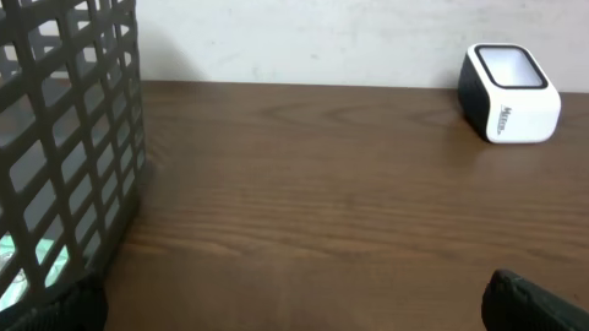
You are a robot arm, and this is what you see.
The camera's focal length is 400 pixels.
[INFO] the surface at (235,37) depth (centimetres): 57.0
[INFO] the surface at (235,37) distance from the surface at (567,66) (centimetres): 49.9
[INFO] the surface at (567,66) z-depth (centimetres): 59.0
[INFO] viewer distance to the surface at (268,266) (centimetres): 31.3
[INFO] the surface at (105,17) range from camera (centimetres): 24.6
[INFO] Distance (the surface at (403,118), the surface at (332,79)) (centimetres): 13.5
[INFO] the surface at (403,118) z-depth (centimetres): 52.8
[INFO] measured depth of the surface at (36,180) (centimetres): 17.7
